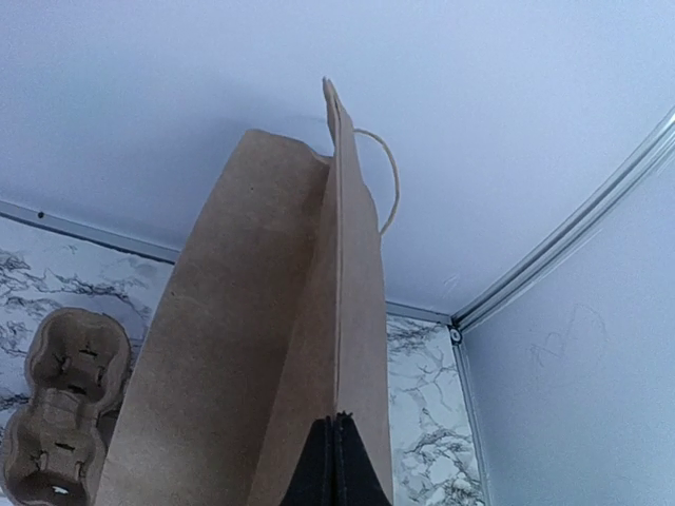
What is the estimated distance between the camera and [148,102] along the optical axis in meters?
0.332

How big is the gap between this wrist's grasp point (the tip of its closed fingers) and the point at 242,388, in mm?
53

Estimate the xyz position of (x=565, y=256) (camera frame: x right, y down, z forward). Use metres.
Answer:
(0.387, 0.011, 0.509)

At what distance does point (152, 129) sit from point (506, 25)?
391mm

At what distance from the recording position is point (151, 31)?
0.276 metres

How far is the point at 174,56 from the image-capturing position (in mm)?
299

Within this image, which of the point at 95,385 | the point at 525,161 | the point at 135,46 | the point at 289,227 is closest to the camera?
the point at 289,227

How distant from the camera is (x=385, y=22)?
0.292 meters

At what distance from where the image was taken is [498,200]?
1.522 ft

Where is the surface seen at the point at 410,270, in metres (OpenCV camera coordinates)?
(0.130, 0.032, 0.567)

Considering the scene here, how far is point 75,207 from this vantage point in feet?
1.381

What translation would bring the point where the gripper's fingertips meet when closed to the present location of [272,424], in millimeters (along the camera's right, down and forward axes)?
(-23, 15, 33)

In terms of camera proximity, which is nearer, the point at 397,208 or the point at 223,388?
the point at 223,388

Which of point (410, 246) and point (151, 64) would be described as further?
point (410, 246)

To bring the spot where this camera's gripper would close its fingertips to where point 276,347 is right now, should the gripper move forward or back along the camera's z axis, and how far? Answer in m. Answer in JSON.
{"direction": "forward", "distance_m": 0.053}

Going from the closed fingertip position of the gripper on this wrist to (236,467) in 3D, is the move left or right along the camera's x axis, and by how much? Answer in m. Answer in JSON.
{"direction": "left", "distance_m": 0.036}

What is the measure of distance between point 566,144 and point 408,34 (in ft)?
0.859

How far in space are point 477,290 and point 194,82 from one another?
55.9 centimetres

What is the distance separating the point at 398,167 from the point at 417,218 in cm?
9.3

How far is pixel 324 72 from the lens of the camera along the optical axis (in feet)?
1.077

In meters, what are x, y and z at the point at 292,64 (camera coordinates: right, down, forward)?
(-0.035, -0.179, 0.320)

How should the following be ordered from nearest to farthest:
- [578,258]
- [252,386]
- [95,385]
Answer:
[252,386] → [95,385] → [578,258]

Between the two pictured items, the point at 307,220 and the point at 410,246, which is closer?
the point at 307,220

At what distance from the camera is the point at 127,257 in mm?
439

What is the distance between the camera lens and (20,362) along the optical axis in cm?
28.9

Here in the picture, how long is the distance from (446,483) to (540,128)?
493 millimetres

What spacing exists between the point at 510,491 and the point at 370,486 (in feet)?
1.958
